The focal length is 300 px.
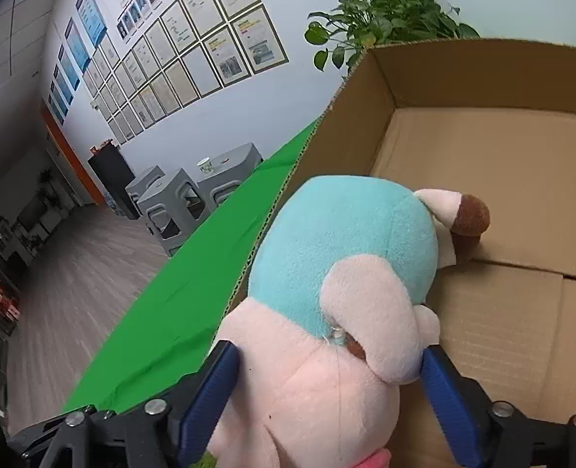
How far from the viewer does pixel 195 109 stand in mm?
2041

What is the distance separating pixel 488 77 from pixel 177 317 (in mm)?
480

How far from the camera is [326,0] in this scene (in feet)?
3.434

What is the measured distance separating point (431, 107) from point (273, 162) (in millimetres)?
397

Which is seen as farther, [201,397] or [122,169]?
[122,169]

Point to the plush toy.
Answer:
[341,298]

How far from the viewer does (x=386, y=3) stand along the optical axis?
2.575 feet

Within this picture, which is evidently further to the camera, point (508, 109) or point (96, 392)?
point (96, 392)

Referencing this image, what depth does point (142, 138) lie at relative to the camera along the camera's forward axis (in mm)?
2740

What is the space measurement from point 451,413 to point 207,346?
0.971ft

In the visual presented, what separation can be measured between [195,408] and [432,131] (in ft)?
1.027

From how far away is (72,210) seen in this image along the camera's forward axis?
18.902ft

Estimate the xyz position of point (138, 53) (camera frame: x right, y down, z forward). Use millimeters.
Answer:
(-1229, -1432, 1865)

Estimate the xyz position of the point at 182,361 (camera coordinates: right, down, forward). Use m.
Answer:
(-0.128, 0.145, 0.316)

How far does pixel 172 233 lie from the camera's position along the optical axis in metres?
1.932

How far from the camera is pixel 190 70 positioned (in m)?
1.770

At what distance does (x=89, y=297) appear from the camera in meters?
2.386

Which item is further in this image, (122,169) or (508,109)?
(122,169)
